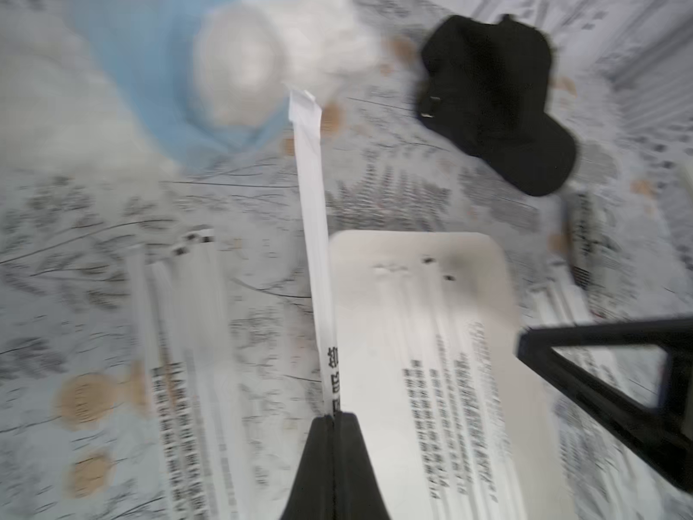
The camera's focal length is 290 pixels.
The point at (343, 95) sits 32.1 centimeters from the camera.
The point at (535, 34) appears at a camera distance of 32.1 centimeters.
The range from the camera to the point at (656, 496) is 33.6 centimeters.
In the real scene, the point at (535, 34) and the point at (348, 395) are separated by 38.7 centimeters, point to point.
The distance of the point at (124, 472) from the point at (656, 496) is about 51.2 centimeters.
